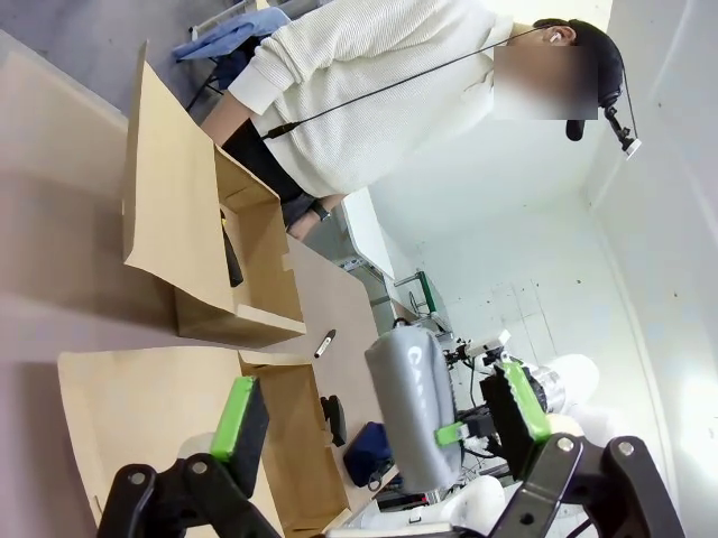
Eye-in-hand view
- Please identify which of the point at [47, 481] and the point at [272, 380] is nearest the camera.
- The point at [47, 481]
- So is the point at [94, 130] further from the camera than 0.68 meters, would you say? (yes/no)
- No
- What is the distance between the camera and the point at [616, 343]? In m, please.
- 3.02 meters
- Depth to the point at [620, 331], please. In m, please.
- 3.02 meters
